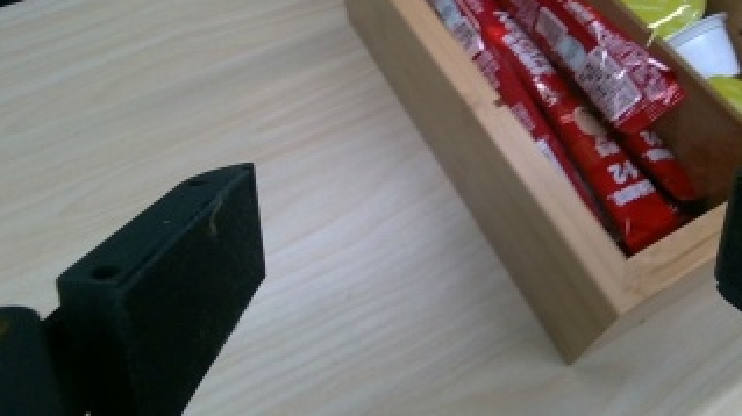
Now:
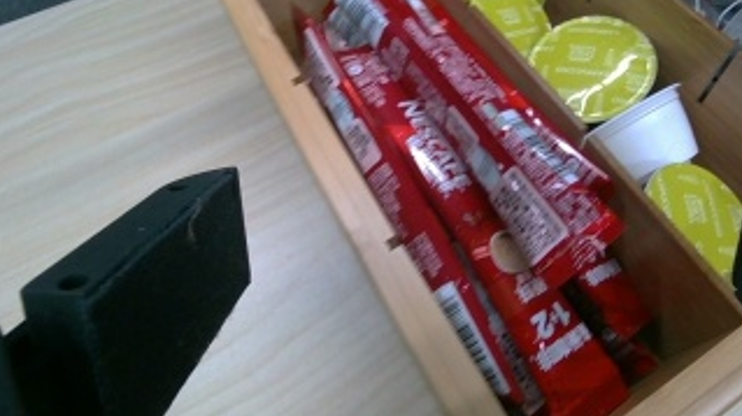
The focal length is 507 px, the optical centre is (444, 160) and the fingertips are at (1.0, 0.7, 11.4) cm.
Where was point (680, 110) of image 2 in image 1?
[725, 36]
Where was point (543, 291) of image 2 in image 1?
[615, 152]
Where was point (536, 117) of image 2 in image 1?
[608, 26]
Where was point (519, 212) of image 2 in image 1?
[602, 81]
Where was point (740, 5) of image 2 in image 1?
out of view
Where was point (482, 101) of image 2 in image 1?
[570, 0]
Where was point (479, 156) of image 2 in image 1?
[566, 43]
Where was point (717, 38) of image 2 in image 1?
out of view
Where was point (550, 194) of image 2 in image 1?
[627, 66]
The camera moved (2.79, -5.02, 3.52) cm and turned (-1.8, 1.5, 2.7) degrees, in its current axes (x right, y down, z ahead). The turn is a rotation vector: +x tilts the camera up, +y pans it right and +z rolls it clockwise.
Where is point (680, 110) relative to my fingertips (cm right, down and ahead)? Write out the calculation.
Same point in image 1: (725, 36)
Lens distortion: small
Without the rotation = (725, 36) rotated by (1.8, -1.5, -2.7) degrees = (704, 8)
Shift in y = 8 − 110 = -102 px
Pixels from centre = 8 − 160 = -152 px
Depth = (focal length × move down − pixels from centre × move ahead) / shift = (507 × (-5.02) − (-152) × 3.52) / (-102) = (-2545.14 − (-535.04)) / (-102) = -2010.1 / (-102) = 19.7 cm
Right of the camera = (x − centre x) × depth / focal length = (680 − 444) × 19.7 / 507 = 9.2 cm
Down from the camera = (y − centre y) × depth / focal length = (110 − 160) × 19.7 / 507 = -1.9 cm
Offset = (right, down, depth) − fingertips = (9.2, -1.9, 19.7) − (1.0, 0.7, 11.4) = (8.2, -2.6, 8.3) cm
Between the fingers? no
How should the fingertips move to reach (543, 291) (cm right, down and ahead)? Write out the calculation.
Same point in image 1: (615, 152)
Lens distortion: small
Without the rotation = (615, 152) rotated by (1.8, -1.5, -2.7) degrees = (600, 129)
Shift in y = 129 − 291 = -162 px
Pixels from centre = 129 − 160 = -31 px
Depth = (focal length × move down − pixels from centre × move ahead) / shift = (507 × (-5.02) − (-31) × 3.52) / (-162) = (-2545.14 − (-109.12)) / (-162) = -2436.02 / (-162) = 15.0 cm
Right of the camera = (x − centre x) × depth / focal length = (543 − 444) × 15.0 / 507 = 2.9 cm
Down from the camera = (y − centre y) × depth / focal length = (291 − 160) × 15.0 / 507 = 3.9 cm
Offset = (right, down, depth) − fingertips = (2.9, 3.9, 15.0) − (1.0, 0.7, 11.4) = (1.9, 3.2, 3.6) cm
Between the fingers? no
